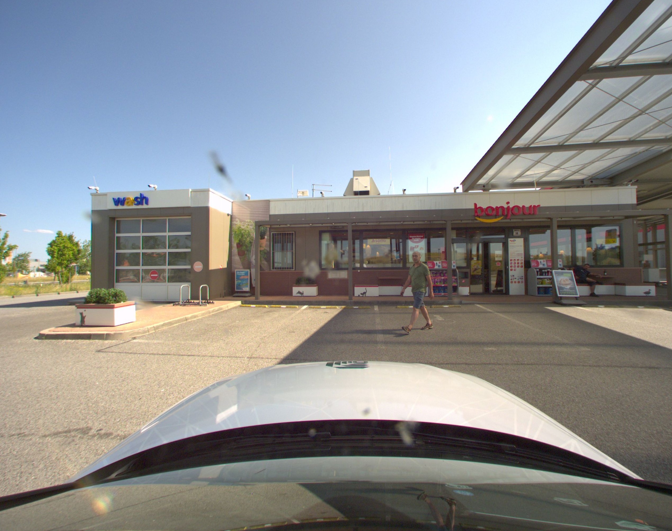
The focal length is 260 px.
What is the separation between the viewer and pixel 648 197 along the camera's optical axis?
15145mm

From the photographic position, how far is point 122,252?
1106 centimetres

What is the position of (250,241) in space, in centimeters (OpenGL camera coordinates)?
(-394, 108, -1195)

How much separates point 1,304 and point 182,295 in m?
9.06

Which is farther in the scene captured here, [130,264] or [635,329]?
[130,264]

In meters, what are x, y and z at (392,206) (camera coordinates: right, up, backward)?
(2.49, 2.57, -11.22)

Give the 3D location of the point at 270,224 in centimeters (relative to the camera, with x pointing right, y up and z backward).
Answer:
(-259, 158, -1021)

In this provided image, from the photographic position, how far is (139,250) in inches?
515

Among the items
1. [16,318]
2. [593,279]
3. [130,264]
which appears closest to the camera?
[16,318]

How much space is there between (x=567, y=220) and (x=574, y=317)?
234 inches

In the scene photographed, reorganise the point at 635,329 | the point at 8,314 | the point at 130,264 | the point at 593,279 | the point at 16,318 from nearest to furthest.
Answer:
the point at 635,329 → the point at 16,318 → the point at 8,314 → the point at 593,279 → the point at 130,264

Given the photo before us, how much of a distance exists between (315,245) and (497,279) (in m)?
8.87

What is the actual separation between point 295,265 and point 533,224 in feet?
33.9

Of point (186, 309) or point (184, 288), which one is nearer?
point (186, 309)

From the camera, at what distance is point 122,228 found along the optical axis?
40.1 ft

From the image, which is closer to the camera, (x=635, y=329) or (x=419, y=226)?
(x=635, y=329)

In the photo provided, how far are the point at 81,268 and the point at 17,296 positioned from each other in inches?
3074

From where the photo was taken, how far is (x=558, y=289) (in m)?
8.57

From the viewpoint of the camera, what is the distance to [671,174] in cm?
1284

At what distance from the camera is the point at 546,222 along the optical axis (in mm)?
10419

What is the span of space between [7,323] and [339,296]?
970 centimetres

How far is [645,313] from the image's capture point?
22.7 feet

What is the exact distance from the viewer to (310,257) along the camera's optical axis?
11635 millimetres
